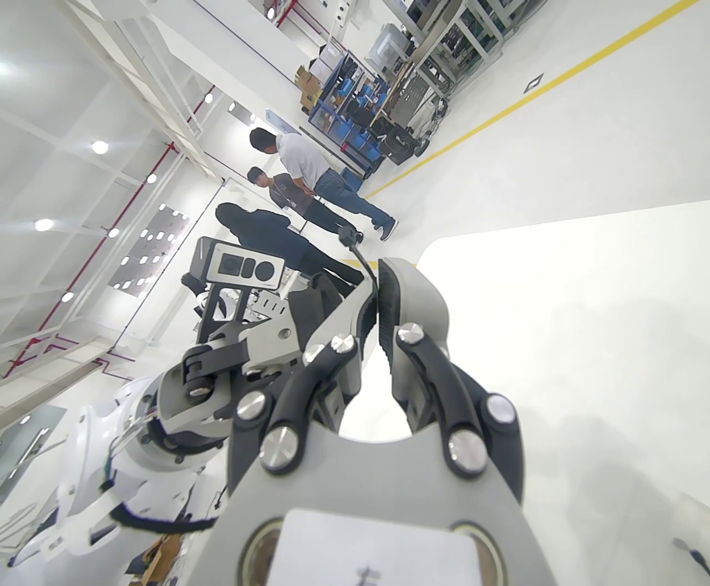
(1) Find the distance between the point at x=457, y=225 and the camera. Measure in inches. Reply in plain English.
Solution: In camera coordinates, the point at x=457, y=225 has a depth of 74.4 in.
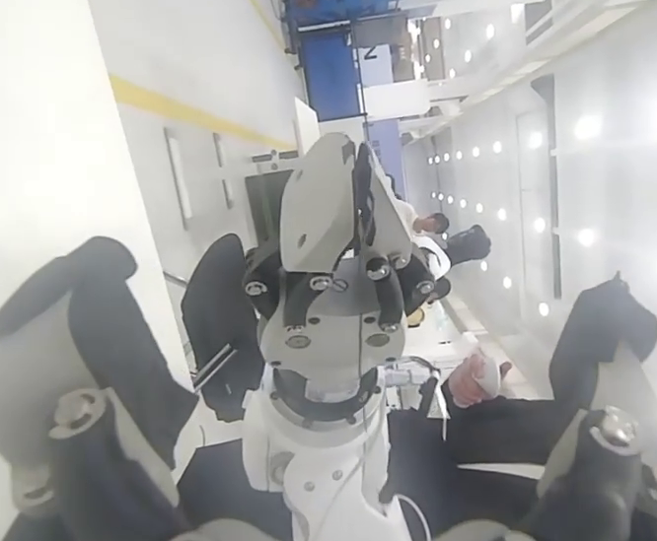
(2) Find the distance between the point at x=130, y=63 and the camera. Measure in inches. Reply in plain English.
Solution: In camera coordinates, the point at x=130, y=63 has a depth of 75.7 in.
